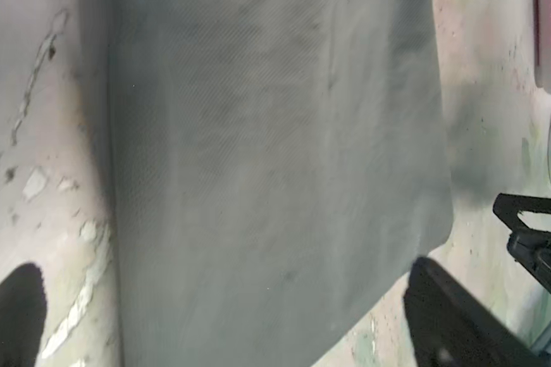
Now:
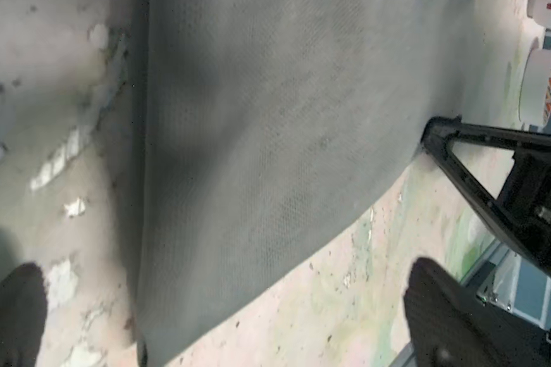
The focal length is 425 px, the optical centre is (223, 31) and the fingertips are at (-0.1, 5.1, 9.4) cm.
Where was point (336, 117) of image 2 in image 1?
[300, 251]
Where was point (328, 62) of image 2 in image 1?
[284, 206]
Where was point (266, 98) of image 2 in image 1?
[224, 253]
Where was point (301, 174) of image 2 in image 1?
[269, 309]
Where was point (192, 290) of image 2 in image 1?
out of view
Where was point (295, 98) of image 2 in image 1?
[255, 245]
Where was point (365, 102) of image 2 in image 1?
[329, 231]
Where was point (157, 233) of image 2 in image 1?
out of view
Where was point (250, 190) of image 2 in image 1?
[219, 333]
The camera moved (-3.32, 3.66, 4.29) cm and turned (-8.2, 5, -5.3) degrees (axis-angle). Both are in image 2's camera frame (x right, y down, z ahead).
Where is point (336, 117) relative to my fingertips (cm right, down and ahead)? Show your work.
Match in image 1: (300, 251)
Lens distortion: small
With the camera's turn undone = (300, 251) rotated by (8.2, -5, 5.3) degrees = (242, 181)
Parallax in x = 242 − 336 = -94 px
Pixels from centre = 242 − 223 = 19 px
Depth = (focal length × move right − pixels from centre × move ahead) ÷ parallax = (425 × (-3.32) − 19 × 4.29) ÷ (-94) = (-1411 − 81.51) ÷ (-94) = -1492.51 ÷ (-94) = 15.9 cm
Right of the camera ≈ 4.3 cm
Down from the camera ≈ 3.0 cm
Offset = (right, down, depth) − fingertips = (4.3, 3.0, 15.9) − (-0.1, 5.1, 9.4) = (4.4, -2.1, 6.5) cm
Between the fingers? no
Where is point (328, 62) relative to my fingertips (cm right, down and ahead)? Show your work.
Match in image 1: (284, 206)
Lens distortion: small
With the camera's turn undone = (284, 206) rotated by (8.2, -5, 5.3) degrees = (232, 140)
Parallax in x = 232 − 328 = -96 px
Pixels from centre = 232 − 223 = 9 px
Depth = (focal length × move right − pixels from centre × move ahead) ÷ parallax = (425 × (-3.32) − 9 × 4.29) ÷ (-96) = (-1411 − 38.61) ÷ (-96) = -1449.61 ÷ (-96) = 15.1 cm
Right of the camera = (x − centre x) × depth ÷ focal length = (328 − 223) × 15.1 ÷ 425 = 3.7 cm
Down from the camera = (y − centre y) × depth ÷ focal length = (62 − 31) × 15.1 ÷ 425 = 1.1 cm
Offset = (right, down, depth) − fingertips = (3.7, 1.1, 15.1) − (-0.1, 5.1, 9.4) = (3.8, -4.0, 5.7) cm
Between the fingers? no
